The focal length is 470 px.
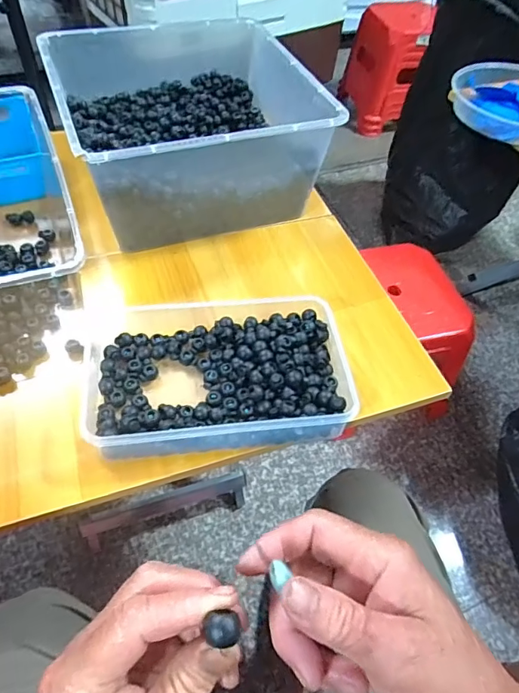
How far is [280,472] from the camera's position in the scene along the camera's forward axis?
0.95 metres

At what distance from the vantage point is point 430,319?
2.946ft

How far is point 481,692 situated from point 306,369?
0.959 feet

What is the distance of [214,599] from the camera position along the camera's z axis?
20.2cm

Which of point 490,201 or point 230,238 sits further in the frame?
point 490,201

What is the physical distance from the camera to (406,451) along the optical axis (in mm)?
988

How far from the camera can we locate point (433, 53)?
3.767ft

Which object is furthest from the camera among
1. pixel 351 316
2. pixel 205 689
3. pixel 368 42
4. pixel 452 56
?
pixel 368 42

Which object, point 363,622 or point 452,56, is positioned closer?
point 363,622

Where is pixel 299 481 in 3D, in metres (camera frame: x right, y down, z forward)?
(0.080, 0.266, 0.938)

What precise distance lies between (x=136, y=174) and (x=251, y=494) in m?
0.63

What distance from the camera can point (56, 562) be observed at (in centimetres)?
81.7

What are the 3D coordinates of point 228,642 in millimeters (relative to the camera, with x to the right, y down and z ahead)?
(-13, 121, 194)

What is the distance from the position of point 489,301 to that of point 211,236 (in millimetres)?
956

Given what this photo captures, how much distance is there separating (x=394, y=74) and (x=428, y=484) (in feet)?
4.48

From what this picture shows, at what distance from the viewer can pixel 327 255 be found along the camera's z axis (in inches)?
23.47

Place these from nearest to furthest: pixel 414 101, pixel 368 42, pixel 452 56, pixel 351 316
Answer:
pixel 351 316 → pixel 452 56 → pixel 414 101 → pixel 368 42

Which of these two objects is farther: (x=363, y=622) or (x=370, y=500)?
(x=370, y=500)

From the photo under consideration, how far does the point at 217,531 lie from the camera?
0.86 m

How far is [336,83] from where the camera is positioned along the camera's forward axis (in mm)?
1756

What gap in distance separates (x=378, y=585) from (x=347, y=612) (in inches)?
0.95

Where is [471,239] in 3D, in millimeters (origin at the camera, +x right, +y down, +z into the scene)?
(633, -319, 1418)

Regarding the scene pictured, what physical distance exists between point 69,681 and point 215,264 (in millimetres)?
451
